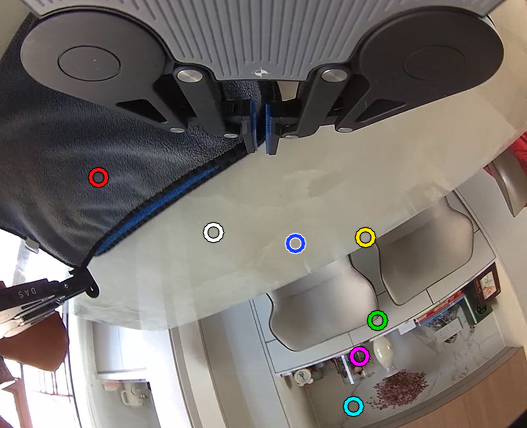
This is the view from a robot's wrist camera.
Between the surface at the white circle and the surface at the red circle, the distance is 0.15 m.
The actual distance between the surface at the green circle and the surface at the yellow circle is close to 0.79 m.
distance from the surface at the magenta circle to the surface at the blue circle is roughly 1.16 m
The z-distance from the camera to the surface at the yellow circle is 0.42 m.
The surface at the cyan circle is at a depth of 1.03 m.
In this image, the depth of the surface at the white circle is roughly 0.28 m.
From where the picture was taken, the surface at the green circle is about 0.96 m away.
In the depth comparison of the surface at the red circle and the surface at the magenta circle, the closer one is the surface at the red circle.
